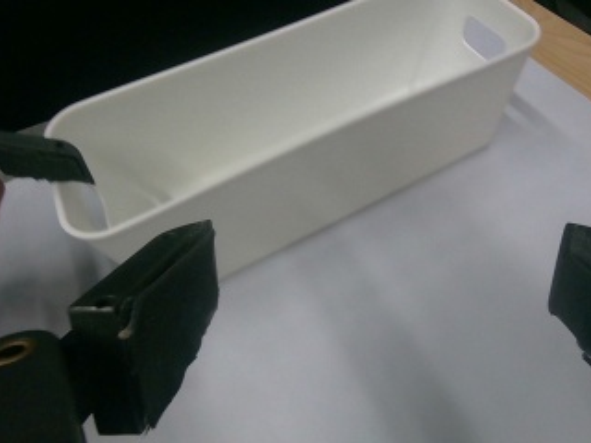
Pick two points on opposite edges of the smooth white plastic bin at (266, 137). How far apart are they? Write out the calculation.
Physical size: about 25.7 cm
Edge pixels: (62, 221), (531, 47)
Size in the image = sqrt((531 - 62)^2 + (221 - 47)^2) = 500 px
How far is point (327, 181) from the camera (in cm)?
23.3
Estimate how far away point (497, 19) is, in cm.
25.6
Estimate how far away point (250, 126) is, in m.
0.290
